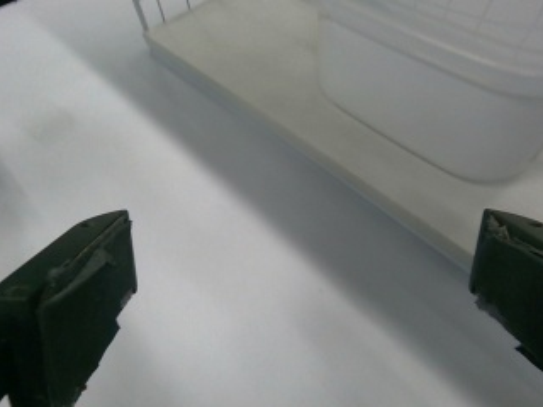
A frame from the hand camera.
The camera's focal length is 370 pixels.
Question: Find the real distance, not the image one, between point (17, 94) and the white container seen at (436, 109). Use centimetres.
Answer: 28.0 cm.

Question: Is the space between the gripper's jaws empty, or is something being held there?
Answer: Nothing is being held between the jaws.

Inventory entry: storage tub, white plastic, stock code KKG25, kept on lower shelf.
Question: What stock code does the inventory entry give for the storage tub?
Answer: KKG25

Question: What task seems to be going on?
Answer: The gripper seems to be moving over a white surface near a plastic tub, but the exact task isn't clear.

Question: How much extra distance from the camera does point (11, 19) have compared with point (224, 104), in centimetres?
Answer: 8.4 cm.

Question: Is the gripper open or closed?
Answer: The gripper is open, with its two dark jaws spread apart.

